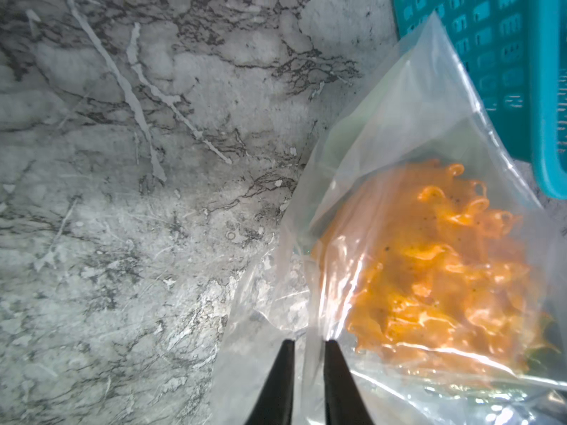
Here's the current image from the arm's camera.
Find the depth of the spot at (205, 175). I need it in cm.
15.2 centimetres
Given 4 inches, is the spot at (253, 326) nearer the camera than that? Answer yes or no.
no
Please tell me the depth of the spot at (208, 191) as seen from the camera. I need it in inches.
6.1 inches
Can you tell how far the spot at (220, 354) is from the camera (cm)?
18.0 centimetres
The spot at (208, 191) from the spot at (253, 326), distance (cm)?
10.2 centimetres
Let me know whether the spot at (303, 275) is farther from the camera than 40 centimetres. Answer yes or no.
no
